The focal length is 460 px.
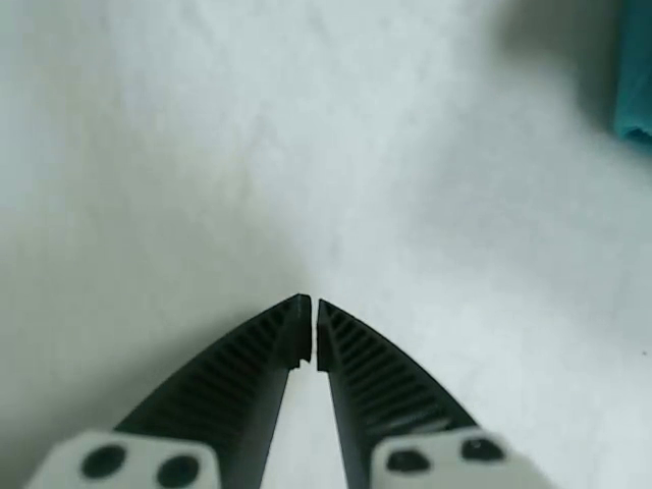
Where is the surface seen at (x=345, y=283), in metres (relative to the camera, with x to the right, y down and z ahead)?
(0.003, 0.012, 0.137)

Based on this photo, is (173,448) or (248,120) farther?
(248,120)

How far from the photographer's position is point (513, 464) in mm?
74

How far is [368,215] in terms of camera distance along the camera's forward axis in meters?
0.14

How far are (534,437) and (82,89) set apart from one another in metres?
0.17

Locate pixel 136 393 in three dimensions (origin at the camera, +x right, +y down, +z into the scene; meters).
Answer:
(-0.055, 0.041, 0.128)

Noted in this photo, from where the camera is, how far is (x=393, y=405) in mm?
90

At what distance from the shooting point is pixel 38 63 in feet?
0.43

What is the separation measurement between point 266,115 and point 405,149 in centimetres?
4.4

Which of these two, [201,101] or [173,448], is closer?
[173,448]

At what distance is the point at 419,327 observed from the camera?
0.14 meters

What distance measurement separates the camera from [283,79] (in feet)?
0.46

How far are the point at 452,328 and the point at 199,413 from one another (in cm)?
8.2

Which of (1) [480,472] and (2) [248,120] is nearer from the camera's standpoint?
(1) [480,472]

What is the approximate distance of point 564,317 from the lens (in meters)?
0.14

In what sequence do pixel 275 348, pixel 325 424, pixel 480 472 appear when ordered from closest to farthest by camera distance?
pixel 480 472 → pixel 275 348 → pixel 325 424

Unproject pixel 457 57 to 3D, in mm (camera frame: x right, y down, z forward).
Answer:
(39, -60, 148)

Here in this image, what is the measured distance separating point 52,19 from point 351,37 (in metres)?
0.09

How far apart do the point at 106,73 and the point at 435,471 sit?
13.3 cm

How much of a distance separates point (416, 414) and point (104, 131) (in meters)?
0.11

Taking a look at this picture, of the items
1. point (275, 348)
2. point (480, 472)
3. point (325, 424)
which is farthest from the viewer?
point (325, 424)

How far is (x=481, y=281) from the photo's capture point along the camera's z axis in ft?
0.47

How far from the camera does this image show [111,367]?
0.417 ft
